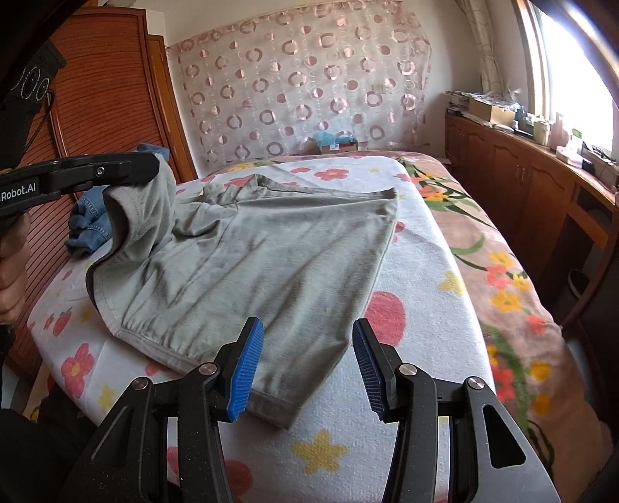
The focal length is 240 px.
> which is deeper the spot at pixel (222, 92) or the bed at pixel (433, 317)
the spot at pixel (222, 92)
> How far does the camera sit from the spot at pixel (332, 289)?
18.7 cm
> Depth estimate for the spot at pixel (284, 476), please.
9.2 cm
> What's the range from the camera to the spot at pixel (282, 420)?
11.7 cm
